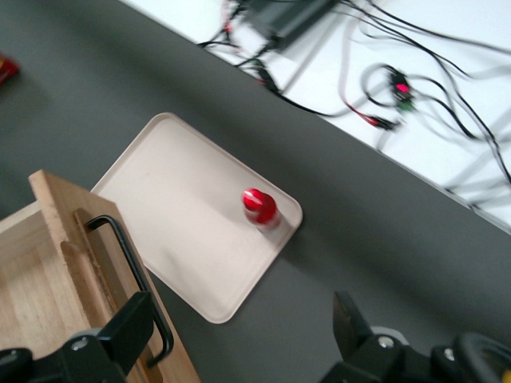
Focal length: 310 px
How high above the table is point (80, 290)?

~34.2 centimeters

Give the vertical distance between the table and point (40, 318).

~25.9 centimeters

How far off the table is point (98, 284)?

~32.9 centimeters

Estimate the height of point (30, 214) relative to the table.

~29.3 centimeters

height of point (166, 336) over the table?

~30.4 centimeters

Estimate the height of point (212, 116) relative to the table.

~0.0 centimeters

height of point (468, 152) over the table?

~0.0 centimeters

